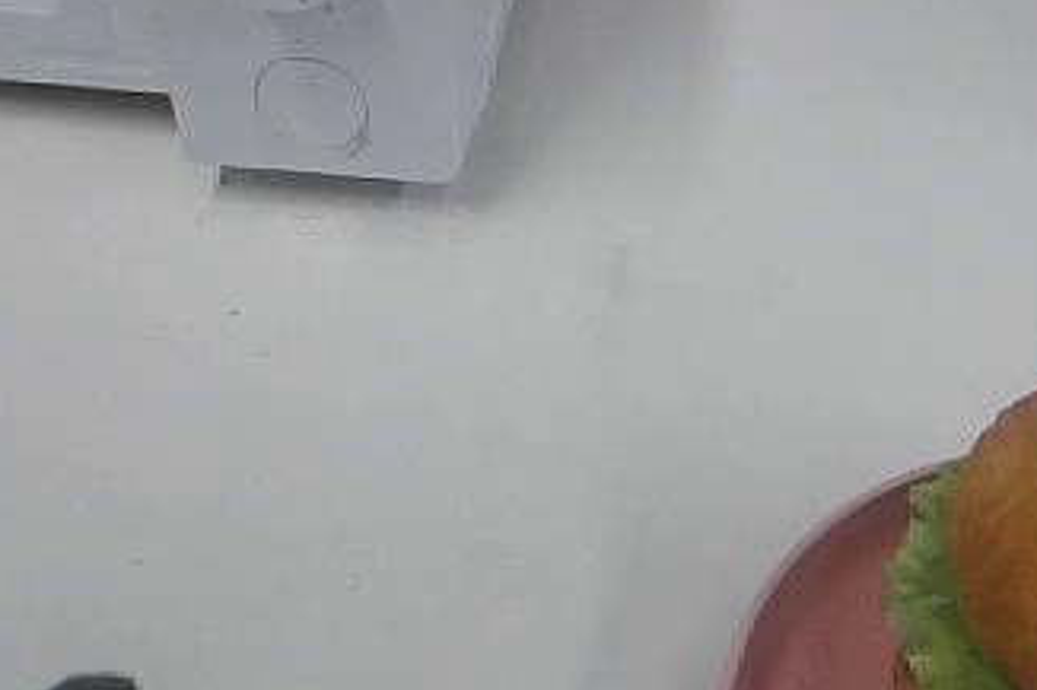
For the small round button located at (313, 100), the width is 3.5 centimeters.
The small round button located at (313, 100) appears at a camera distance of 49.3 centimeters.
